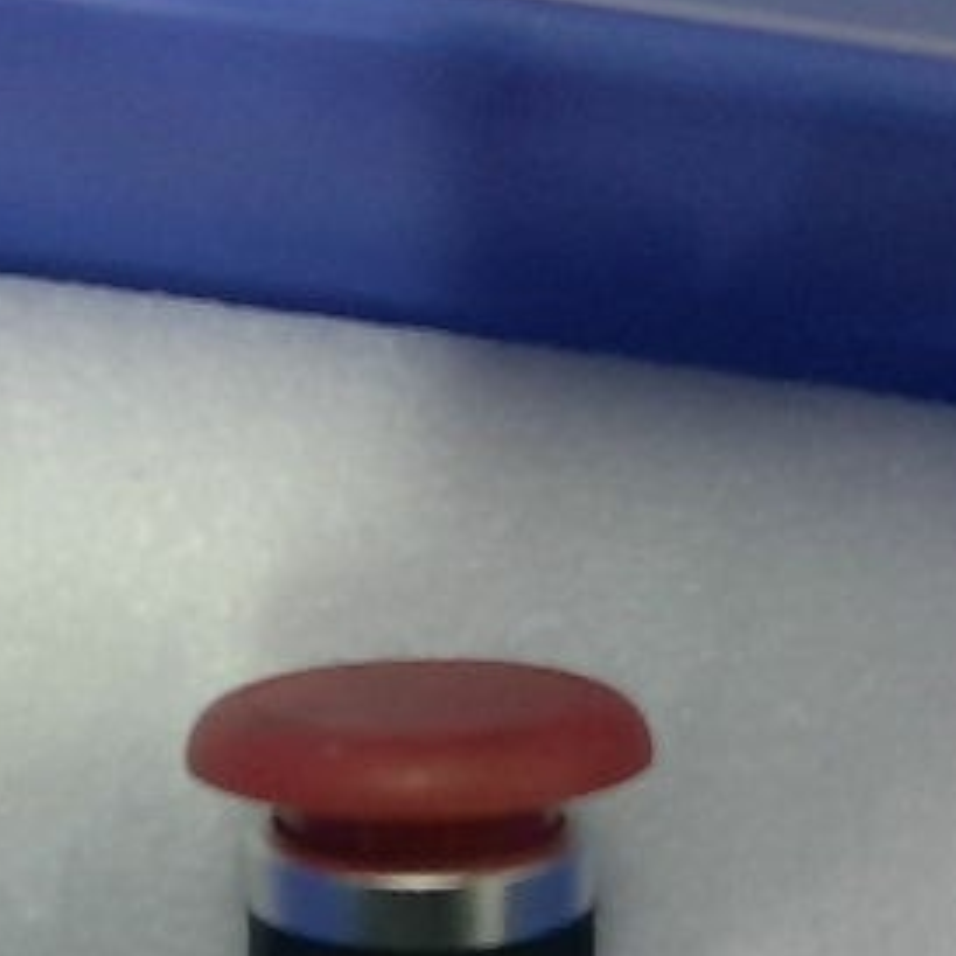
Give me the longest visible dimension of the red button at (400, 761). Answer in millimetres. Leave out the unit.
40

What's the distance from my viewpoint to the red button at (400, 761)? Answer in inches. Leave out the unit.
5.2

